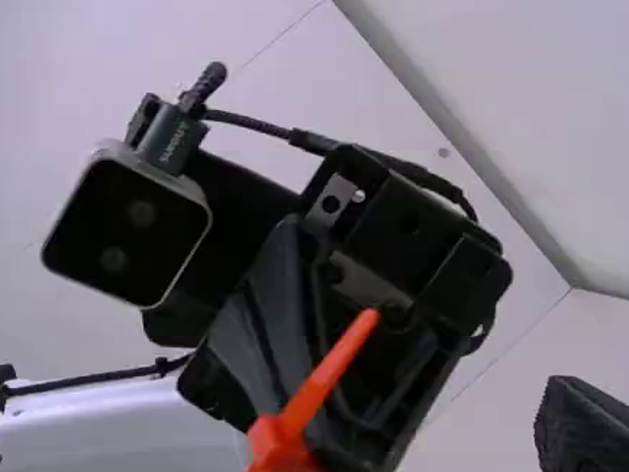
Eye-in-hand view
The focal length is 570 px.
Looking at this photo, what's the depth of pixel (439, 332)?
About 17.0 cm
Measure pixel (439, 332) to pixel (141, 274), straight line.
About 9.3 cm
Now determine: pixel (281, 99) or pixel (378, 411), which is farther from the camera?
Pixel (281, 99)
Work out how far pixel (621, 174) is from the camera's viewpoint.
About 66.9 cm
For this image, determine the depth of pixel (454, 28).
About 72.8 cm
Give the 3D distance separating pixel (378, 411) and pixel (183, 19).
About 82.3 cm
